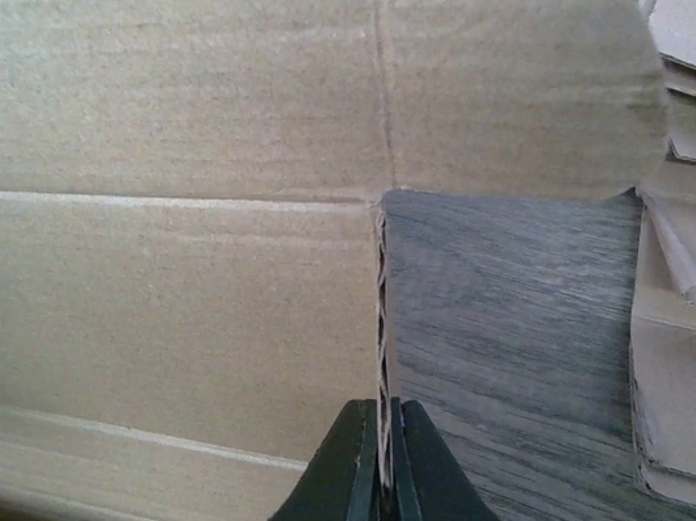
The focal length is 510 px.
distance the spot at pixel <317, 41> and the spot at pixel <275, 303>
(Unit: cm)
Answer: I'd say 6.0 centimetres.
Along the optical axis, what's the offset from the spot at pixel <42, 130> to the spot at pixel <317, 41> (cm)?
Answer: Close to -2.7 centimetres.
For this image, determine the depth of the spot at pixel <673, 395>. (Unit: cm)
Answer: I'd say 14.5 centimetres.
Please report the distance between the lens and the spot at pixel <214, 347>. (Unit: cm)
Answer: Close to 13.3 centimetres.
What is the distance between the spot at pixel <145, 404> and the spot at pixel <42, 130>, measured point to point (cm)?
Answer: About 8.6 centimetres.
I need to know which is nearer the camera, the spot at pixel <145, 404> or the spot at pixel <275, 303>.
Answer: The spot at pixel <275, 303>, it seems.
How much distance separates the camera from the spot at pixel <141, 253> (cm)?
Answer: About 12.0 centimetres from the camera.
